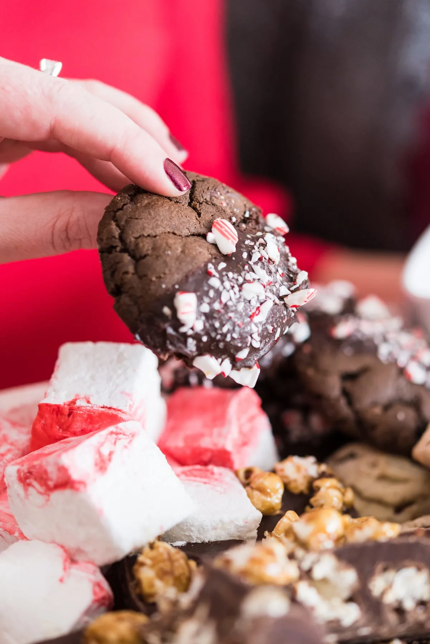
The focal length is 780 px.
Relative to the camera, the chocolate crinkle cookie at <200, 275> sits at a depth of 205 mm.
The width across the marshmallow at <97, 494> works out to 35 mm.
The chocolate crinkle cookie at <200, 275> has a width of 58 mm.
